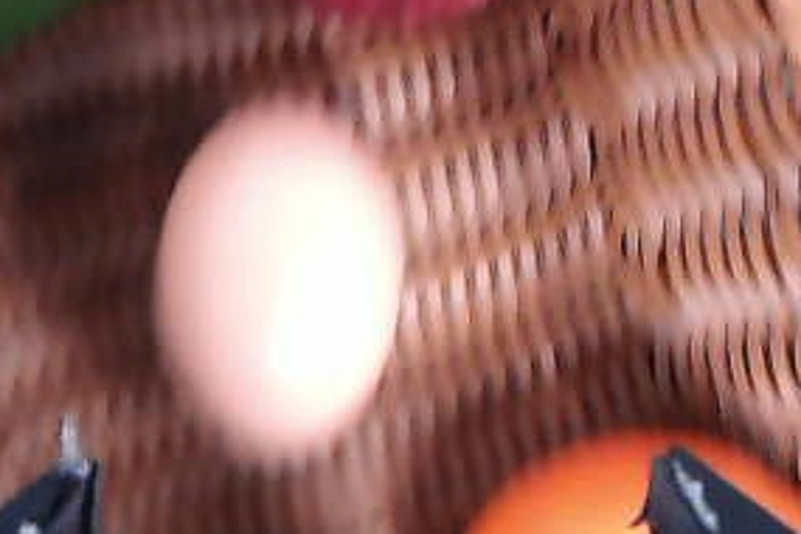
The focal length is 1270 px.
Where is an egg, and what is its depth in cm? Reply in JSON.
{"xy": [279, 245], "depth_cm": 21.1}
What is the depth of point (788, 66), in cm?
21.3
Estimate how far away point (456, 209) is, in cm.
25.6
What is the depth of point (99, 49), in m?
0.253
